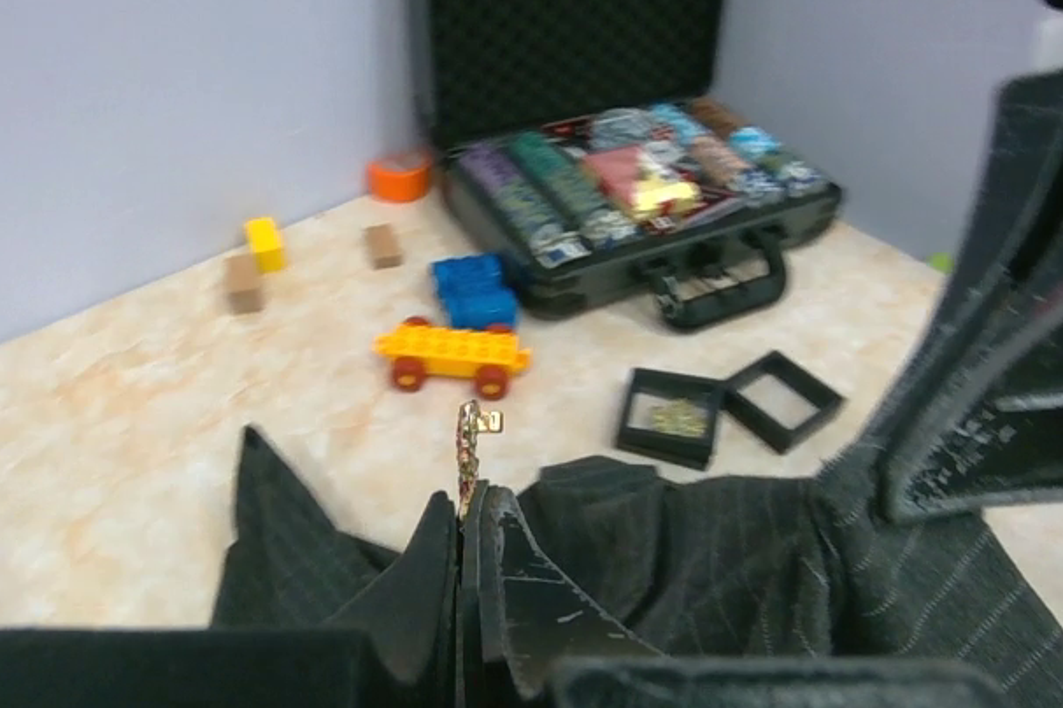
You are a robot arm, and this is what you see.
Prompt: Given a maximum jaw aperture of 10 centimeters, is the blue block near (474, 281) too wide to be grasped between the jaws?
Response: No

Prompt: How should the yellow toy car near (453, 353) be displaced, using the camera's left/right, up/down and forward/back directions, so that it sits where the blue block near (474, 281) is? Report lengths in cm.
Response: 1.6 to the right, then 6.4 up, then 5.5 forward

